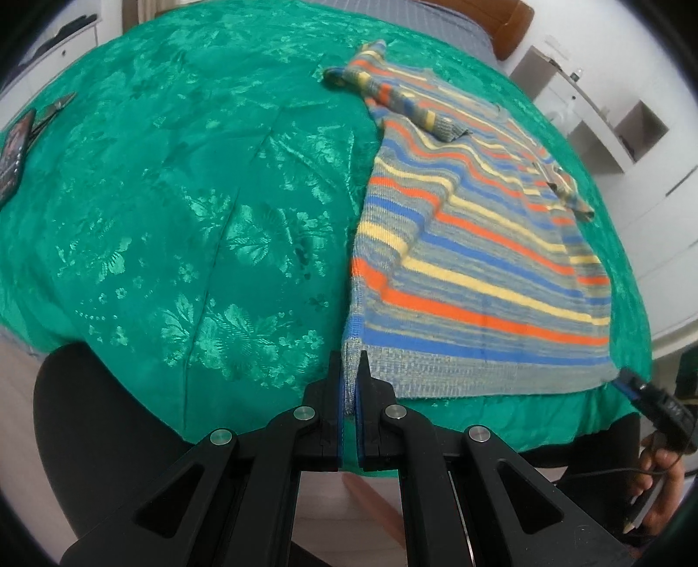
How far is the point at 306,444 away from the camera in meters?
0.067

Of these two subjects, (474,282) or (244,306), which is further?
(474,282)

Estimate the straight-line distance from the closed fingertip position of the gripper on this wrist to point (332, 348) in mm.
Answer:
16

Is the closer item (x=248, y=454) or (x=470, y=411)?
(x=248, y=454)

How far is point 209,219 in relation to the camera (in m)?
0.147

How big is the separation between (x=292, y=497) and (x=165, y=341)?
11.2cm

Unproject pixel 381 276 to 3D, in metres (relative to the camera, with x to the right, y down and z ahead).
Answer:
(0.020, -0.008, 0.152)

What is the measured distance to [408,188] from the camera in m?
0.186

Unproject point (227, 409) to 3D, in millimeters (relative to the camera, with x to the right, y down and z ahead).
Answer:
(-61, 62, 122)

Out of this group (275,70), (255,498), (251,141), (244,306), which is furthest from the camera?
(275,70)

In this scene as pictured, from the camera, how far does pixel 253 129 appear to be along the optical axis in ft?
0.586

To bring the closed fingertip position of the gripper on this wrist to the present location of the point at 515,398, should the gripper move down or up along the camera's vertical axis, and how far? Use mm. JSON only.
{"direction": "down", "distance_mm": 47}

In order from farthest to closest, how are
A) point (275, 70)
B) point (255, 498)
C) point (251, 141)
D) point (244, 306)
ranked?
point (275, 70) → point (251, 141) → point (244, 306) → point (255, 498)

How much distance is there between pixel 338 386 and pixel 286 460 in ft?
0.122

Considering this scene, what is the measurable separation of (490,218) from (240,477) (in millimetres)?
252

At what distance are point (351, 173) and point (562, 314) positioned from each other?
0.235 metres

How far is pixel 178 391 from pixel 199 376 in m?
0.015

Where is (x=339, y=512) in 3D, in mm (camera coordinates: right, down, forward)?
(-17, 565, 513)

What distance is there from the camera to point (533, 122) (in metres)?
0.470

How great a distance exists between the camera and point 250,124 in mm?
180

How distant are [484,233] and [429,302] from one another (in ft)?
0.305

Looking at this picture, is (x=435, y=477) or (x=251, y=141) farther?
(x=251, y=141)

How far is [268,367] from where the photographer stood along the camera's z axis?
13.4 centimetres

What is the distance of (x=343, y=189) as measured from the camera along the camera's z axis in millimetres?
177

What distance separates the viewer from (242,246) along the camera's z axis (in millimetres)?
148

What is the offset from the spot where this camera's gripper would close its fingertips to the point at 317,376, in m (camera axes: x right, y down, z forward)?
(-0.015, 0.012, 0.009)

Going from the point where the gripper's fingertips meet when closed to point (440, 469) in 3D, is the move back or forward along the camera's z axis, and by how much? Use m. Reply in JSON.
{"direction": "back", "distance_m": 0.079}
